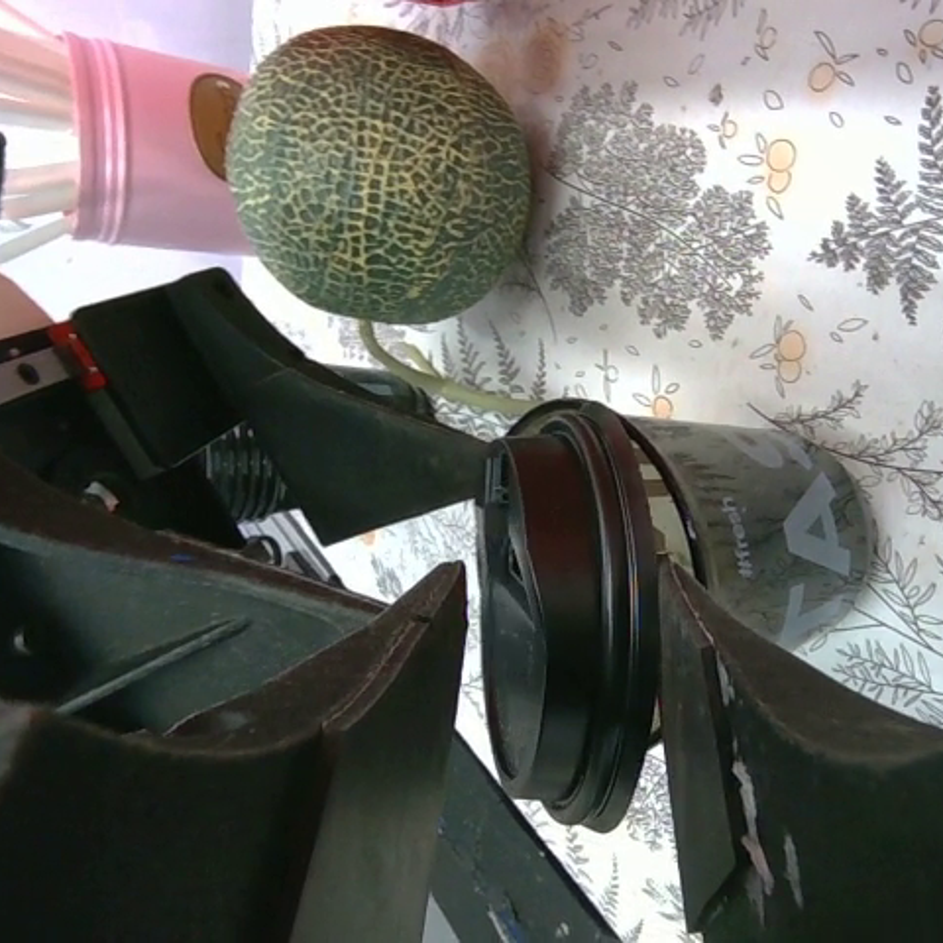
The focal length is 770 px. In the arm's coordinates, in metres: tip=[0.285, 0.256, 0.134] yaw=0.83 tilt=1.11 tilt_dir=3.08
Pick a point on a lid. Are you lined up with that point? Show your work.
Lid: at (564, 610)
Going straight down, the gripper lands at: (564, 578)
Offset right in the picture ≈ 0.005 m
Offset up in the picture ≈ -0.005 m
Picture right, in the arm's axes = (cos(yaw), sin(yaw)) = (cos(0.83), sin(0.83)) = (0.675, 0.738)
Picture up, in the arm's axes = (-sin(yaw), cos(yaw)) = (-0.738, 0.675)
Move = offset right × picture right + offset up × picture up = 0.005 × (0.675, 0.738) + (-0.005) × (-0.738, 0.675) = (0.007, 0.000) m
New position = tip + move = (0.285, 0.256) + (0.007, 0.000) = (0.292, 0.256) m
Distance to move = √(0.007² + 0.000²) = 0.007 m
Lined up (within 0.02 m)? 0.007 < 0.02, so yes
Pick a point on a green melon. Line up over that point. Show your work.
Green melon: at (380, 173)
Going straight down, the gripper lands at: (564, 578)
Offset right in the picture ≈ -0.142 m
Offset up in the picture ≈ 0.113 m
Picture right, in the arm's axes = (cos(yaw), sin(yaw)) = (cos(0.83), sin(0.83)) = (0.675, 0.738)
Picture up, in the arm's axes = (-sin(yaw), cos(yaw)) = (-0.738, 0.675)
Move = offset right × picture right + offset up × picture up = -0.142 × (0.675, 0.738) + 0.113 × (-0.738, 0.675) = (-0.179, -0.029) m
New position = tip + move = (0.285, 0.256) + (-0.179, -0.029) = (0.106, 0.227) m
Distance to move = √((-0.179)² + (-0.029)²) = 0.181 m
Lined up before the move (within 0.02 m)? 0.181 ≥ 0.02, so no
